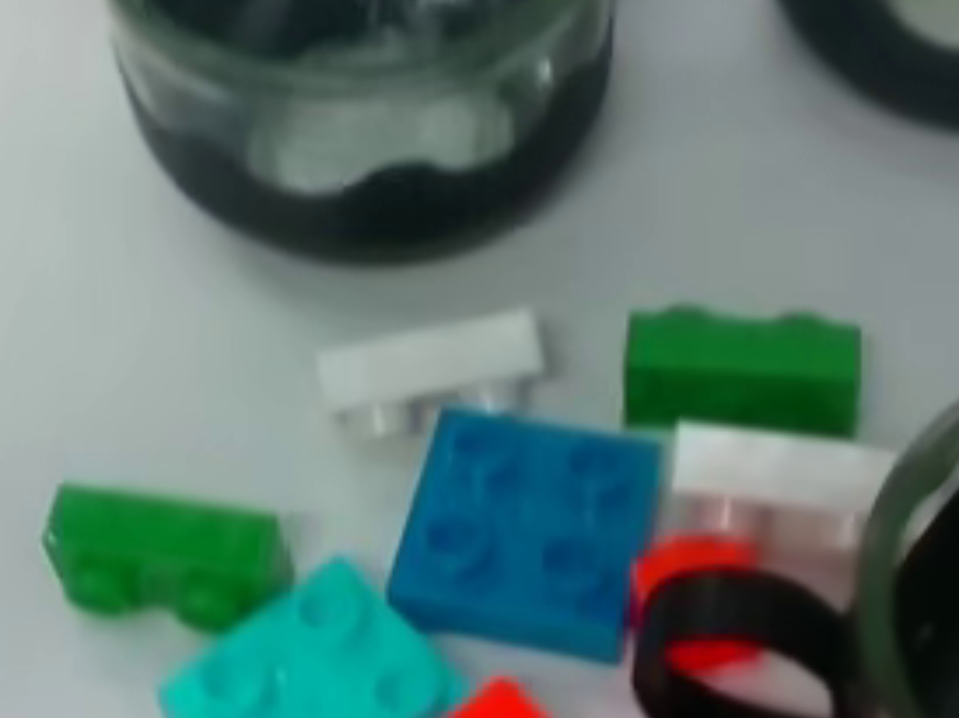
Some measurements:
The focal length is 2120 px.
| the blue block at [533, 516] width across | 3 cm |
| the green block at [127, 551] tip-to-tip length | 3 cm |
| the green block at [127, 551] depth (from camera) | 28 cm |
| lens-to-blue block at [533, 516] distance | 28 cm |
